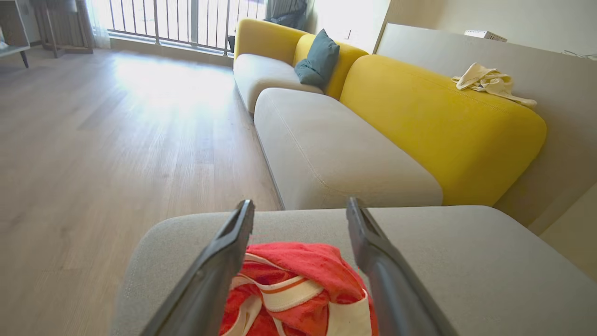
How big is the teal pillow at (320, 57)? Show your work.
Actual size ≈ 35.3 cm
Opposite edges: (307, 84), (330, 38)
Size in the image = √((330 − 307)² + (84 − 38)²) = 51 px
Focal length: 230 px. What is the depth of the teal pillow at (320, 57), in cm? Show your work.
Distance = focal length × actual size ÷ size in the image = 230 × 35.3 ÷ 51 = 159.2 cm
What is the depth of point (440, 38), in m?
1.217
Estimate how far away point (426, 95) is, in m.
0.983
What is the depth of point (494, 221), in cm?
67.1
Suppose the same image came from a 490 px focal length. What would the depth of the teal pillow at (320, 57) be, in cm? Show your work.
Distance = focal length × actual size ÷ size in the image = 490 × 35.3 ÷ 51 = 339.2 cm
